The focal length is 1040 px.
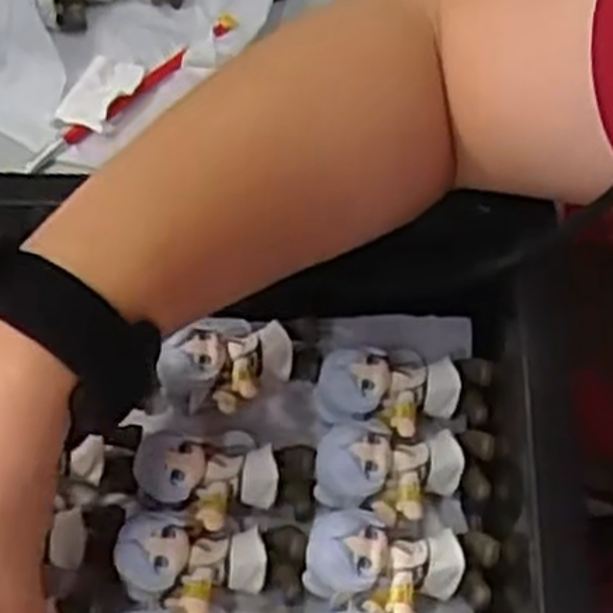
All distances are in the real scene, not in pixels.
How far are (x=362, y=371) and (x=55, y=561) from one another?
0.418 ft

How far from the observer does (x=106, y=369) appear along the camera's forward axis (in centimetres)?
28.2

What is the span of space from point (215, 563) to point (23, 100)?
0.974ft

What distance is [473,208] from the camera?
1.221 ft

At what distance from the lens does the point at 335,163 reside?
0.330m

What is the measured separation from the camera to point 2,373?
0.262 meters

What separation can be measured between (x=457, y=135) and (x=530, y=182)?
0.093ft

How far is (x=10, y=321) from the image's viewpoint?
27.0 centimetres

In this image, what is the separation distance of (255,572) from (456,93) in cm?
17.0

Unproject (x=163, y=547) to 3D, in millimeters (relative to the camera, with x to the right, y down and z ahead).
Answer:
(-47, 80, 336)

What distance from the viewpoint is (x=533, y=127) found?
0.330 m

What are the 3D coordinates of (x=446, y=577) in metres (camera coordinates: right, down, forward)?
(0.046, 0.090, 0.342)

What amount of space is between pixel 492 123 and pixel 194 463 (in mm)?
151

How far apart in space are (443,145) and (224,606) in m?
0.171

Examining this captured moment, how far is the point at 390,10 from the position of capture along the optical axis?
1.128ft

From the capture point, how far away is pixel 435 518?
37.1cm

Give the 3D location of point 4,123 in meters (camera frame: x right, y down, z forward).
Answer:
(-0.154, -0.093, 0.527)

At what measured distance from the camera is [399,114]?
33.5cm
